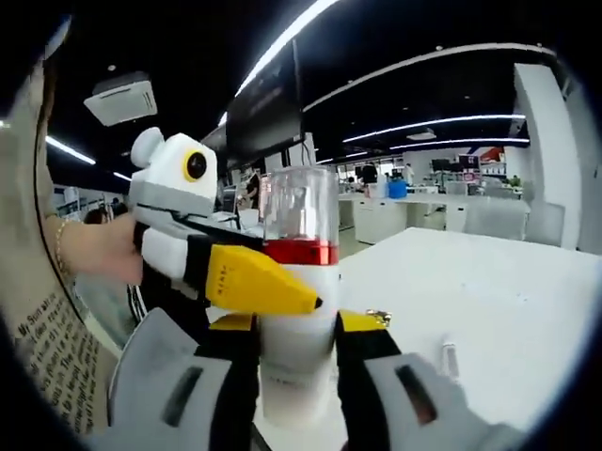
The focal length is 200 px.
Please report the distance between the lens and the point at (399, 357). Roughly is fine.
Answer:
around 0.05 metres
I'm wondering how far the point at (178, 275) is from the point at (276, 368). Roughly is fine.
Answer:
around 0.07 metres
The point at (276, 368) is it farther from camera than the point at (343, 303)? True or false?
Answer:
false
